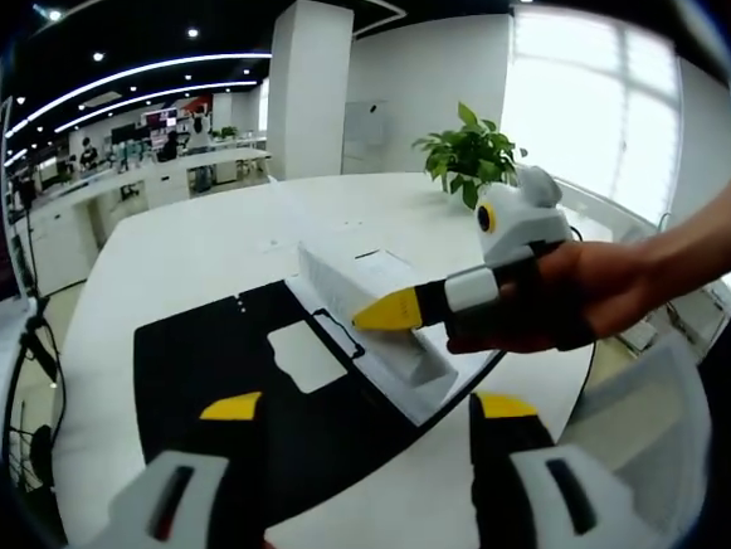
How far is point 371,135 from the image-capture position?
3111 millimetres

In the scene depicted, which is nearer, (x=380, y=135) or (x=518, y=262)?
(x=518, y=262)

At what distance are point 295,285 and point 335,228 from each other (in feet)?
0.875

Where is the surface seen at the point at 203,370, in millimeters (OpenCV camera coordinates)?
(-193, 114, 257)

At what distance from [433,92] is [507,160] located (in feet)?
7.302

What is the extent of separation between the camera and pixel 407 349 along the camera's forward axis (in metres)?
0.193

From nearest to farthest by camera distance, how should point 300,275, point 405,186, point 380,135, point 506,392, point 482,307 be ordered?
point 482,307
point 506,392
point 300,275
point 405,186
point 380,135

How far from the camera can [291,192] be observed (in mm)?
926

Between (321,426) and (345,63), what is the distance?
3.302 m

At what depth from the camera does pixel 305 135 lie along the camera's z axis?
2581 mm

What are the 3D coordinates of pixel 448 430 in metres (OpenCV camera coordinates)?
(0.084, 0.158, 0.227)

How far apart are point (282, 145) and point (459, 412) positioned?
2951mm

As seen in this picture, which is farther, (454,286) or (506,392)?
(506,392)

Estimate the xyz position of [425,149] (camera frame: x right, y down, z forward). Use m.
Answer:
(0.229, -0.478, 0.914)

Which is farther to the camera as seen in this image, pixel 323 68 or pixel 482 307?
pixel 323 68

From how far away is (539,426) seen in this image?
0.066m

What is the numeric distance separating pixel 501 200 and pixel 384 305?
0.402 feet

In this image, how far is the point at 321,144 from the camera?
2779 millimetres

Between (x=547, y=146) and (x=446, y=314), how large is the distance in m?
2.500

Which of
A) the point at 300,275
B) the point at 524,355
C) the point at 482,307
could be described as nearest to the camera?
the point at 482,307

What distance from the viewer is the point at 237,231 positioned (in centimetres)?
59.8

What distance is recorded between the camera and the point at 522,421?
72 mm

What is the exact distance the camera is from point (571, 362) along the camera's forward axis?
0.981 ft
